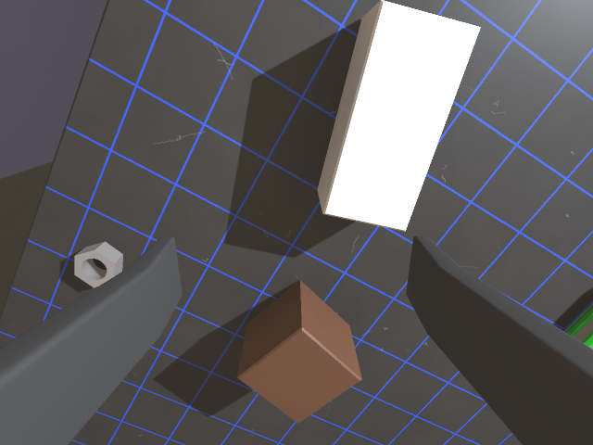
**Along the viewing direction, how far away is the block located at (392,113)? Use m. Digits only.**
0.171

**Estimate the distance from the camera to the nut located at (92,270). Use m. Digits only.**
0.247

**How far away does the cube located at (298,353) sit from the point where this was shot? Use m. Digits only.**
0.214

